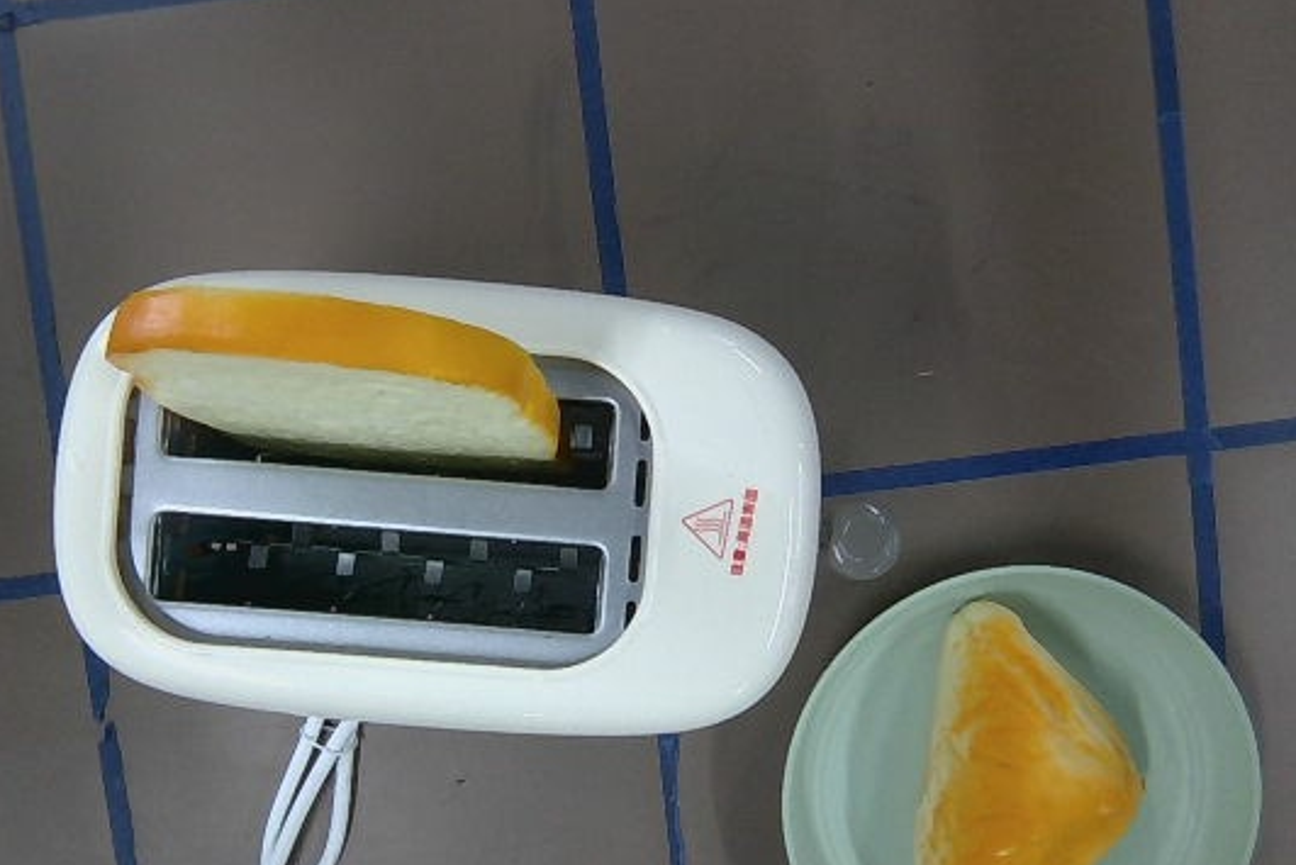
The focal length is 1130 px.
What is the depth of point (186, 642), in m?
0.32
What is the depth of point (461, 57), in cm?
47.3
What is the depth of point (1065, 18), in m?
0.47
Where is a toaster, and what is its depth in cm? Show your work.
Location: (610, 588)
Endpoints: (58, 476), (816, 530)
Size in the image = √((816 − 58)² + (530 − 476)²) = 760 px
Physical size ≈ 21.7 cm
Depth = focal length × physical size ÷ size in the image = 1130 × 21.7 ÷ 760 = 32.3 cm
